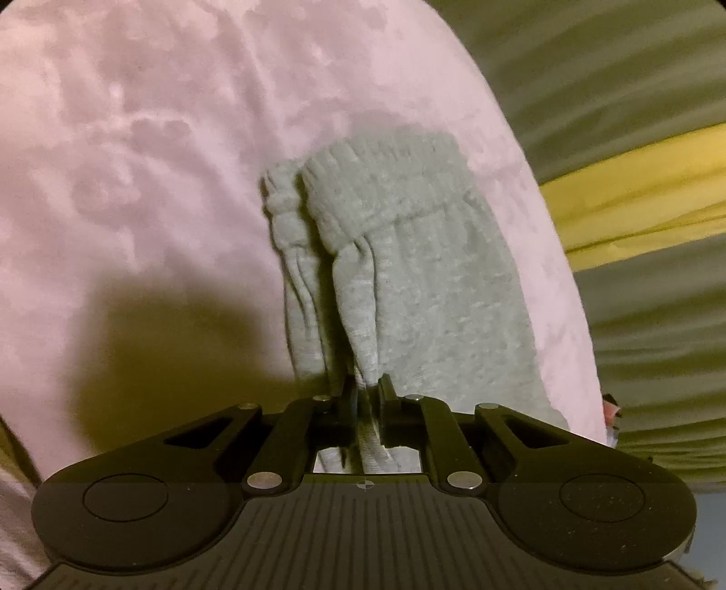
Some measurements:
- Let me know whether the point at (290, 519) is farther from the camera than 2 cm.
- Yes
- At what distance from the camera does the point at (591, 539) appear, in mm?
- 37 mm
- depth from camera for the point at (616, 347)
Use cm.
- 99.7 cm
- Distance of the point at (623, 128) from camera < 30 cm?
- No
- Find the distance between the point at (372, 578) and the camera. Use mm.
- 37 mm
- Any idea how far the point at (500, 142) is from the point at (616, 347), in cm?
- 109.9 cm
